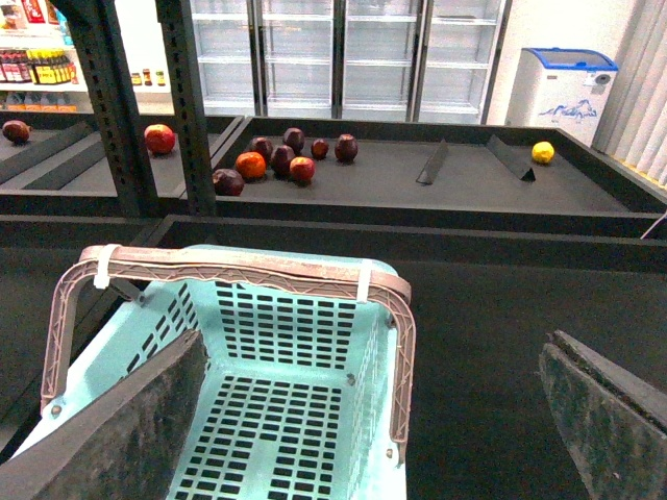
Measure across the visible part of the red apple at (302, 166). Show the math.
Actual size ≈ 7.5 cm
Edge pixels: (302, 157), (302, 183)
Size in the image = 183 − 157 = 26 px
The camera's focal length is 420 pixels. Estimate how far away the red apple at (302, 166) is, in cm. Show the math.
Depth = focal length × actual size ÷ size in the image = 420 × 7.5 ÷ 26 = 121.2 cm
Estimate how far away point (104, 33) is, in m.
0.720
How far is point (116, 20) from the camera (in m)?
0.736
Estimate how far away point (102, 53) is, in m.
0.721
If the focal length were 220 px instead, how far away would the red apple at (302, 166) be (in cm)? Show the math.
Depth = focal length × actual size ÷ size in the image = 220 × 7.5 ÷ 26 = 63.5 cm
